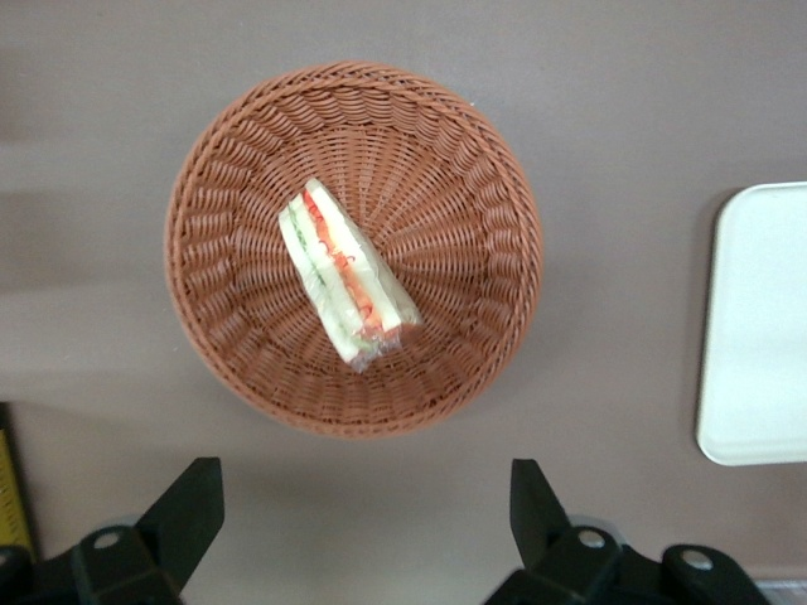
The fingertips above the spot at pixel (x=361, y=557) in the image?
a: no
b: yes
b
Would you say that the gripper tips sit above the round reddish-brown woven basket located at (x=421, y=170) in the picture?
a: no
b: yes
a
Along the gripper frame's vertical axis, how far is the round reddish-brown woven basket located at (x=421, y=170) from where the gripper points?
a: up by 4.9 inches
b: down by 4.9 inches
a
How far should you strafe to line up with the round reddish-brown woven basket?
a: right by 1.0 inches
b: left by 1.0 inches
a
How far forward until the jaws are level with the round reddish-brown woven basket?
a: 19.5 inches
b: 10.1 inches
b
